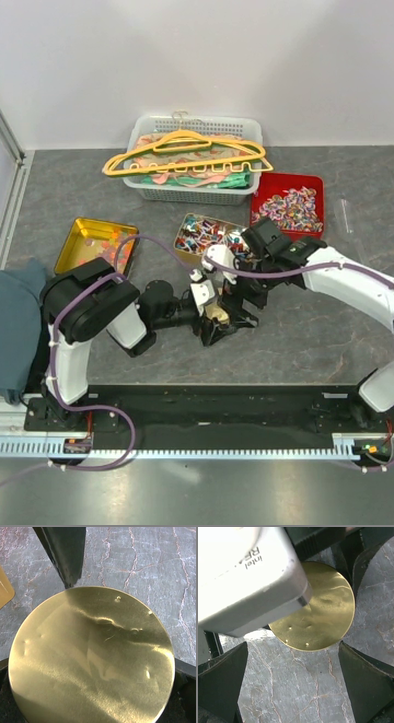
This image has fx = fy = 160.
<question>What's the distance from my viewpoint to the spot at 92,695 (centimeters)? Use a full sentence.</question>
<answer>The spot at 92,695 appears at a camera distance of 6.9 cm.</answer>
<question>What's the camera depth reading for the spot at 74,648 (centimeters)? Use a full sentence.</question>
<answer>Relative to the camera, the spot at 74,648 sits at a depth of 7.8 cm.</answer>
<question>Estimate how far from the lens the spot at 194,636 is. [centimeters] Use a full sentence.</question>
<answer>The camera sees the spot at 194,636 at a depth of 17.3 cm.</answer>
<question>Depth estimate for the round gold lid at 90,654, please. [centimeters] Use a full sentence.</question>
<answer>The depth of the round gold lid at 90,654 is 7.7 cm.</answer>
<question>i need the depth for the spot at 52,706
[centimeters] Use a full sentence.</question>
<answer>Along the camera's viewing axis, the spot at 52,706 is 6.7 cm out.</answer>
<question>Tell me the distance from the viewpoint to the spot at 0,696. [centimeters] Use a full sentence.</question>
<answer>The spot at 0,696 has a depth from the camera of 7.7 cm.</answer>
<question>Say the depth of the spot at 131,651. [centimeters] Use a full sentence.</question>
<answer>The spot at 131,651 has a depth from the camera of 7.8 cm.</answer>
